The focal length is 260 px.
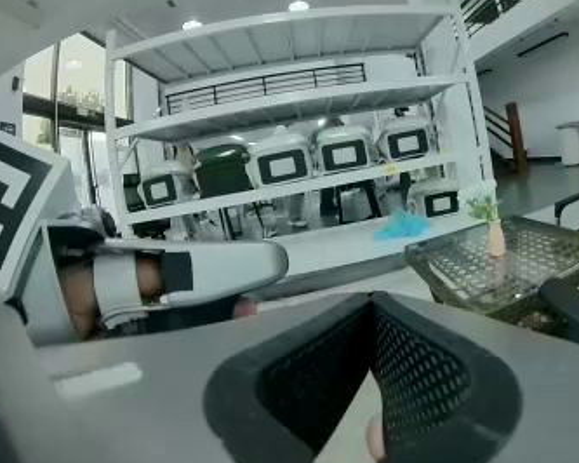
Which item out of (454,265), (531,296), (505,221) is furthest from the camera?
(505,221)

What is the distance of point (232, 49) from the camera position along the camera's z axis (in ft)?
4.552

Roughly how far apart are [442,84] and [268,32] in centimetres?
100.1

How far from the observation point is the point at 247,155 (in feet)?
4.443

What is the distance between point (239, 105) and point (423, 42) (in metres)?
1.477

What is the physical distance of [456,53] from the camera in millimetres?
1066

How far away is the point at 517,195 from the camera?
2.468 meters

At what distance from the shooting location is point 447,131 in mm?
1496

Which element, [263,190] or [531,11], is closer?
[263,190]

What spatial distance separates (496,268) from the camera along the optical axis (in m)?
0.715

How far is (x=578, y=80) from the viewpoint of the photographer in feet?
6.595

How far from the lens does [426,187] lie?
144.8cm

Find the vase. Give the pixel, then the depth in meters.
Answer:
[496, 239], 0.752 meters

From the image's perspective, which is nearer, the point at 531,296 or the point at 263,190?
the point at 531,296

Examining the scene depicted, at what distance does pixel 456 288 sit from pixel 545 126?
502.1 cm

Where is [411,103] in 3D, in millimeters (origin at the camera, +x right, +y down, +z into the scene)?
(840, -906, 1583)

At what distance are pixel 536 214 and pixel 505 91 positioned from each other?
397.2 cm

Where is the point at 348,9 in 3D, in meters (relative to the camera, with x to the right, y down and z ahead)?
(0.225, -1.091, 0.998)
